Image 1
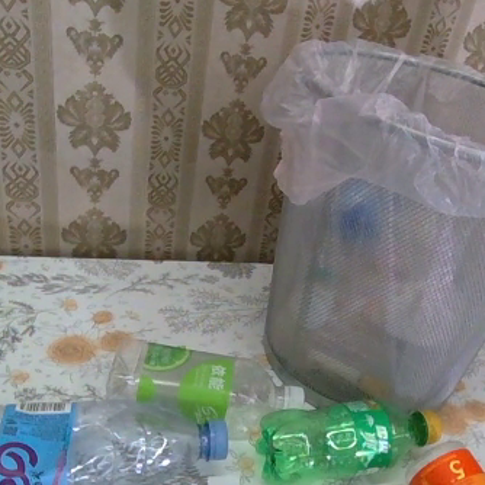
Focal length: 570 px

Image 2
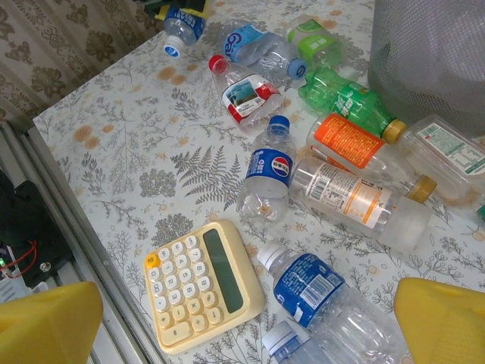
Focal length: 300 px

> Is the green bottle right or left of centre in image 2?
Right.
